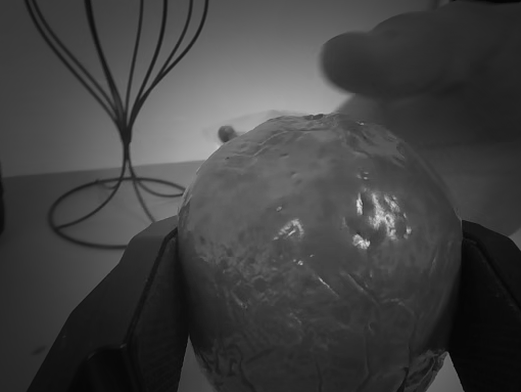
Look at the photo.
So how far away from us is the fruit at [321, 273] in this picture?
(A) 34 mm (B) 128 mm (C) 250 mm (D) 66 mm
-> (D) 66 mm
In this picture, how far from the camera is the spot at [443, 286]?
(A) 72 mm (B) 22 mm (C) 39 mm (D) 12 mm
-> (A) 72 mm
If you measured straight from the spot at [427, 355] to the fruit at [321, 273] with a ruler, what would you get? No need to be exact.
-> 28 mm
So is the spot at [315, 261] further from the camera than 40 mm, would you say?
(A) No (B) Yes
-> (B) Yes
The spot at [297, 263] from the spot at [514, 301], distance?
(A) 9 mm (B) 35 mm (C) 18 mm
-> (B) 35 mm
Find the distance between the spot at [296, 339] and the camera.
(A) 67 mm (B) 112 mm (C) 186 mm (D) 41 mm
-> (A) 67 mm
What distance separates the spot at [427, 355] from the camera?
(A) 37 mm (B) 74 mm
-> (B) 74 mm
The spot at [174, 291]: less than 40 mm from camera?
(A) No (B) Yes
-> (A) No
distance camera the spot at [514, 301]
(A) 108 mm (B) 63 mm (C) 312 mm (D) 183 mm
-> (B) 63 mm
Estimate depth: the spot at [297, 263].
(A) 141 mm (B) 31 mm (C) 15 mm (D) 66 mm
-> (D) 66 mm
